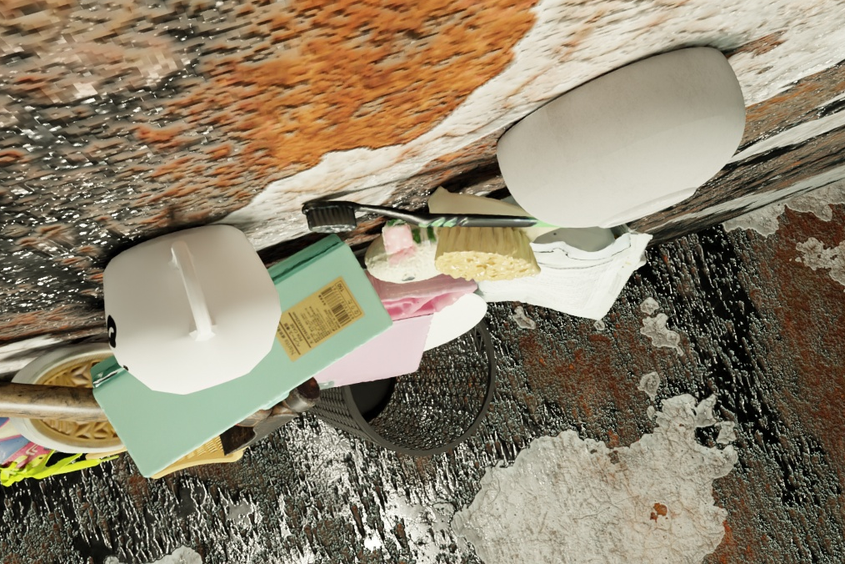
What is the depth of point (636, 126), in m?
0.395
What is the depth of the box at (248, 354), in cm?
49.5
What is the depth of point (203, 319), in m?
0.355
